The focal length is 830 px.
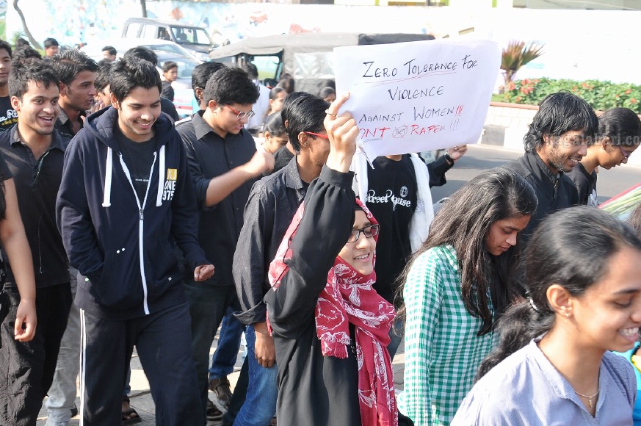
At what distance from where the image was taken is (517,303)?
2.32m

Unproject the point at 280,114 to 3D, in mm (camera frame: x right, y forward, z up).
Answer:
(-192, 3946, 470)

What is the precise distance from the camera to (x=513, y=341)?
2154 mm

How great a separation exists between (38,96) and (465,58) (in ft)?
6.47

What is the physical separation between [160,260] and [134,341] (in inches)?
15.0

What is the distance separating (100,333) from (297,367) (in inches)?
54.4

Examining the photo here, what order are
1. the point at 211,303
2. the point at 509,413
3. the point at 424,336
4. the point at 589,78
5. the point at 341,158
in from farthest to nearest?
the point at 589,78
the point at 211,303
the point at 424,336
the point at 341,158
the point at 509,413

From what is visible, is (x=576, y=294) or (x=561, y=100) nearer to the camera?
(x=576, y=294)

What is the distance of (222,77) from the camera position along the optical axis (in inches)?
166

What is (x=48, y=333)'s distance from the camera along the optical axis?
12.7ft

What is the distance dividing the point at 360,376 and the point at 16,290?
6.43 feet

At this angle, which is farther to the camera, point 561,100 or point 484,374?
point 561,100

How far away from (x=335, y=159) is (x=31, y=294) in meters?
1.69

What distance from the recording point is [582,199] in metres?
4.63

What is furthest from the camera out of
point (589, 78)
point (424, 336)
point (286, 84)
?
point (589, 78)

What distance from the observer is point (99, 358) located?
3.53 meters

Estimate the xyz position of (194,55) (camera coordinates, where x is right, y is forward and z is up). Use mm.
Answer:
(-3112, 20615, 3904)

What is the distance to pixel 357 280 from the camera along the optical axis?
99.4 inches

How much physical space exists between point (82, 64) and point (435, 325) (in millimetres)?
3139

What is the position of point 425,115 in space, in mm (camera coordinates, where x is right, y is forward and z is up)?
(380, 2988, 352)

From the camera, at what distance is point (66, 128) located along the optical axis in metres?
4.71

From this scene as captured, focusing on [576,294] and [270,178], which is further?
[270,178]

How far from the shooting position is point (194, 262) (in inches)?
144
